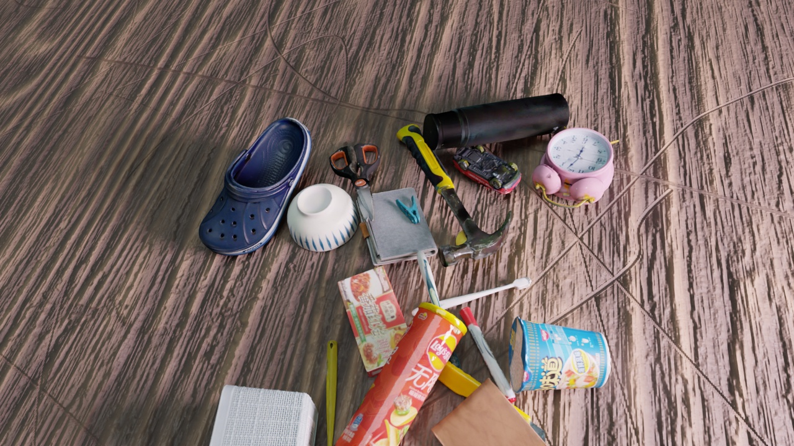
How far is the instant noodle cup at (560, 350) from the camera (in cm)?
73.3
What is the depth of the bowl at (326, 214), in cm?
91.9
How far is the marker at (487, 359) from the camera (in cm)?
78.1
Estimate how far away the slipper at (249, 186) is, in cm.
90.2
